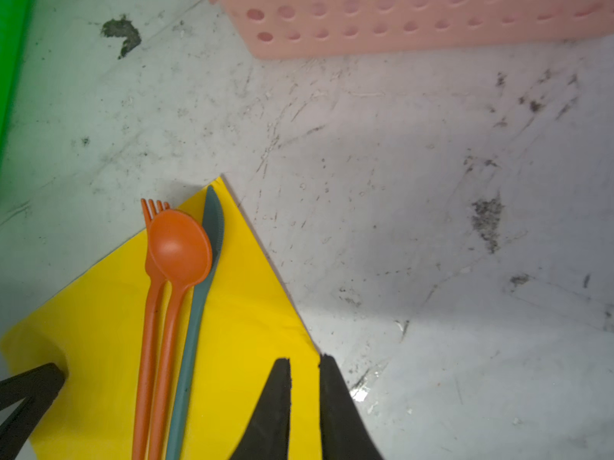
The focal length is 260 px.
> Looking through the wrist camera, on which side of the gripper would you find the orange spoon at (180, 246): right or left?
Left.
> Which of left or right would make the claim 'the teal knife at (196, 319) isn't on the gripper's ___' the truth, judging by the camera view?
Right.
> To put the orange fork at (151, 302) at the image centre by sliding the object itself, should it move right or left?
Right.
> When handing tools across in bottom-to-top image order, which of the orange spoon at (180, 246) or the teal knife at (196, 319) passes over last?
The orange spoon.
